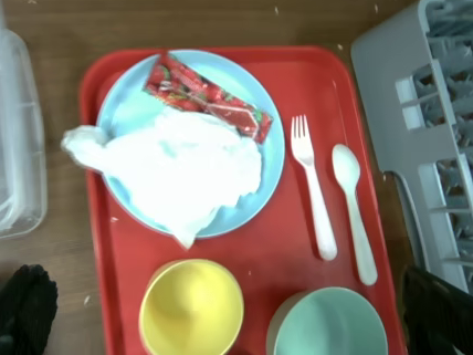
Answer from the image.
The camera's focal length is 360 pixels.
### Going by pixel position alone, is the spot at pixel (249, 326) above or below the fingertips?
Below

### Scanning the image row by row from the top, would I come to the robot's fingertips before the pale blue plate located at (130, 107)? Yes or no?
No

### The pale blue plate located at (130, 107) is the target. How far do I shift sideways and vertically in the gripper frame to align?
Left: 9.3 cm and down: 3.9 cm

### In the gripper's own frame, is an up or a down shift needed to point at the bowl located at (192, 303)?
Down

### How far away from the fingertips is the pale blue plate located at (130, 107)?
Around 28.4 cm

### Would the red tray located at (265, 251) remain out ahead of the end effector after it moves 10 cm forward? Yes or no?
Yes

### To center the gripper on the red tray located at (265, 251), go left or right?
Right

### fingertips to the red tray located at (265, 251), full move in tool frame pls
Right: 4.1 cm, down: 17.9 cm and forward: 21.9 cm

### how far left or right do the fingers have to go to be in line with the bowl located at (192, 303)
Left: 2.6 cm

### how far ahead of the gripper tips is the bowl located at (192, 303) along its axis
Around 13.4 cm

